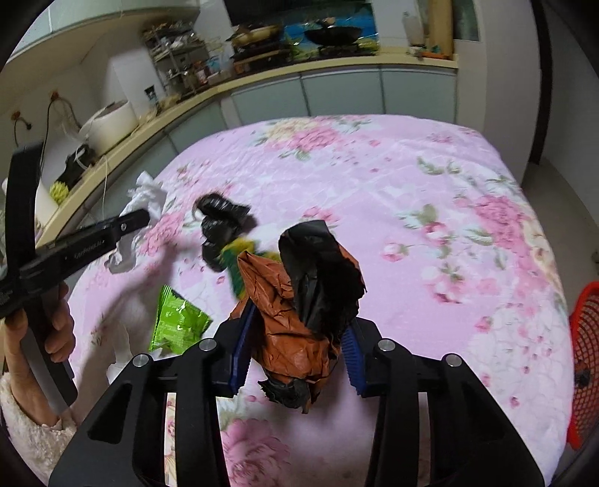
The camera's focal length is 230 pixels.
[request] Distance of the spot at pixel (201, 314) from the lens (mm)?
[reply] 170 mm
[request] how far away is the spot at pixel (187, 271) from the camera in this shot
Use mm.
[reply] 222 mm
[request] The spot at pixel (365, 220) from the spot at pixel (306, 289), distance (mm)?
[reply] 146 mm
